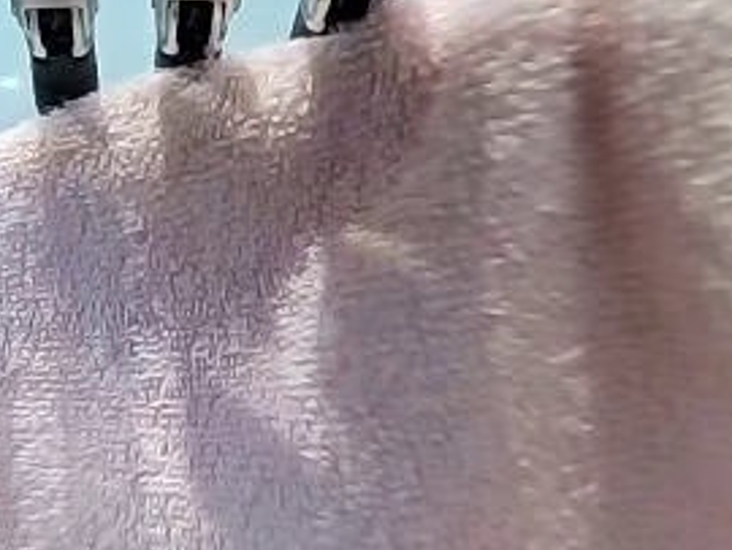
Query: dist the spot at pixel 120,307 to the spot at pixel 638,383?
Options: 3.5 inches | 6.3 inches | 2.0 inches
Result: 3.5 inches
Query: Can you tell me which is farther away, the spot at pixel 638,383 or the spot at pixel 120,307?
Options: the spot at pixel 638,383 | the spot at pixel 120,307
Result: the spot at pixel 120,307
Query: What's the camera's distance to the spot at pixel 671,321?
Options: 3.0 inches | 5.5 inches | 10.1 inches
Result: 5.5 inches
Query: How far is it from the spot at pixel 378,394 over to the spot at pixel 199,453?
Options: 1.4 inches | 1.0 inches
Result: 1.4 inches
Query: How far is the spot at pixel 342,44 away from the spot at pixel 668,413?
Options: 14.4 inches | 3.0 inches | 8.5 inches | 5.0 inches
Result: 3.0 inches
